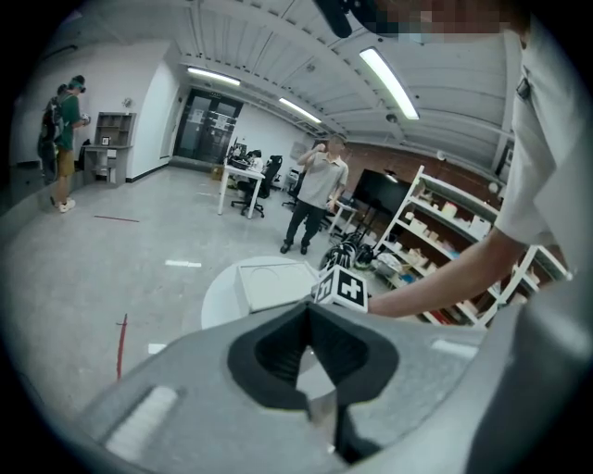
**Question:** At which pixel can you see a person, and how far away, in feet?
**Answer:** <320, 195>, 5.2 ft

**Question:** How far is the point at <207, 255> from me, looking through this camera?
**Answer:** 4.1 ft

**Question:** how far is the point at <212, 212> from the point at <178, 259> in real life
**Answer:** 3.6 ft

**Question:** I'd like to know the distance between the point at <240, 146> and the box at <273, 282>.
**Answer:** 9.9 ft

